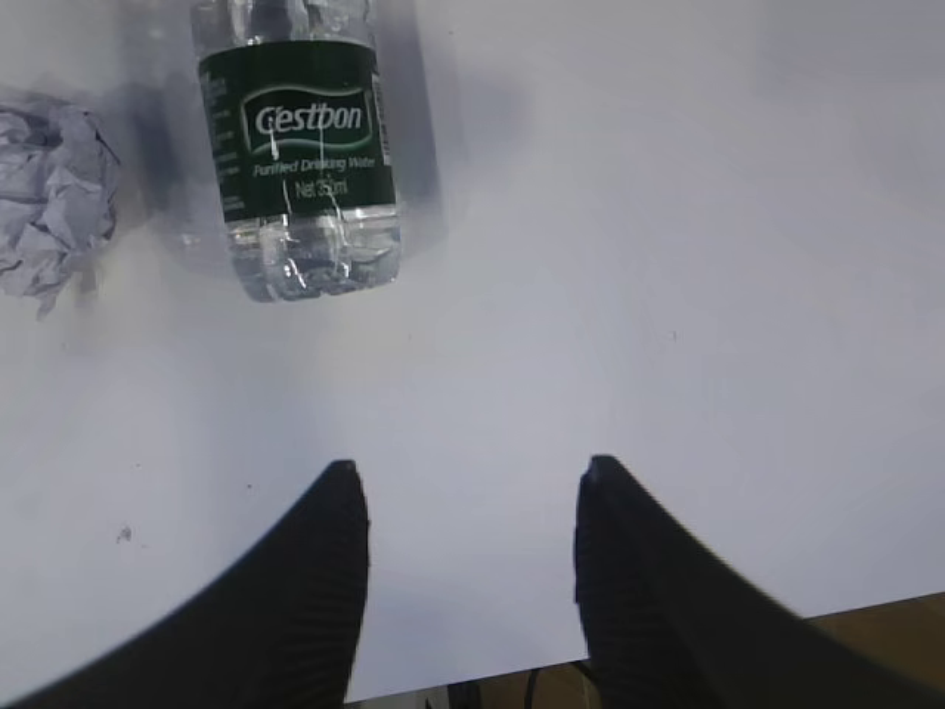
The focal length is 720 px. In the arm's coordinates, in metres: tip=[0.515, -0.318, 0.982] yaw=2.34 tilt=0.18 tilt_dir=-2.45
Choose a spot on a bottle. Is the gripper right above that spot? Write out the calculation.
Bottle: pixel (290, 81)
Where the gripper would land: (453, 278)
Offset right in the picture ≈ -0.053 m
Offset up in the picture ≈ 0.073 m
Picture right, in the arm's axes = (cos(yaw), sin(yaw)) = (cos(2.34), sin(2.34)) = (-0.696, 0.718)
Picture up, in the arm's axes = (-sin(yaw), cos(yaw)) = (-0.718, -0.696)
Move = offset right * picture right + offset up * picture up = -0.053 * (-0.696, 0.718) + 0.073 * (-0.718, -0.696) = (-0.016, -0.089) m
Target = tip + move = (0.515, -0.318) + (-0.016, -0.089) = (0.499, -0.407) m
Distance to move = sqrt((-0.016)^2 + (-0.089)^2) = 0.090 m
Lined up (within 0.02 m)? 0.090 >= 0.02, so no
